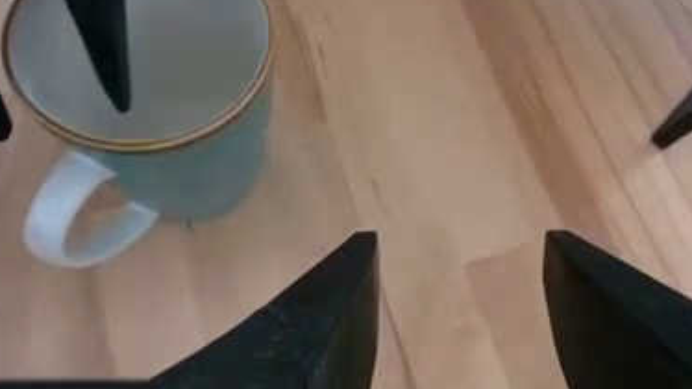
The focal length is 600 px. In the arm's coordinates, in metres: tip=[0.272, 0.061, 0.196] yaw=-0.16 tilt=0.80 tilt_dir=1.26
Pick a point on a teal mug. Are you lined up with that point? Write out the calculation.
Teal mug: pixel (150, 91)
Where the gripper would land if it went straight down: (368, 364)
Offset right in the image ≈ -0.093 m
Offset up in the image ≈ 0.082 m
Image right, in the arm's axes = (cos(yaw), sin(yaw)) = (cos(-0.16), sin(-0.16)) = (0.987, -0.159)
Image up, in the arm's axes = (-sin(yaw), cos(yaw)) = (0.159, 0.987)
Move = offset right × image right + offset up × image up = -0.093 × (0.987, -0.159) + 0.082 × (0.159, 0.987) = (-0.079, 0.096) m
Goal = tip + move = (0.272, 0.061) + (-0.079, 0.096) = (0.193, 0.157) m
Length of the move = √((-0.079)² + 0.096²) = 0.124 m
Lined up (within 0.02 m)? 0.124 ≥ 0.02, so no
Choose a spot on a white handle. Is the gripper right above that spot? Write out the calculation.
White handle: pixel (67, 225)
Where the gripper would land if it went straight down: (368, 364)
Offset right in the image ≈ -0.118 m
Offset up in the image ≈ 0.036 m
Image right, in the arm's axes = (cos(yaw), sin(yaw)) = (cos(-0.16), sin(-0.16)) = (0.987, -0.159)
Image up, in the arm's axes = (-sin(yaw), cos(yaw)) = (0.159, 0.987)
Move = offset right × image right + offset up × image up = -0.118 × (0.987, -0.159) + 0.036 × (0.159, 0.987) = (-0.111, 0.054) m
Goal = tip + move = (0.272, 0.061) + (-0.111, 0.054) = (0.161, 0.115) m
Length of the move = √((-0.111)² + 0.054²) = 0.123 m
Lined up (within 0.02 m)? 0.123 ≥ 0.02, so no
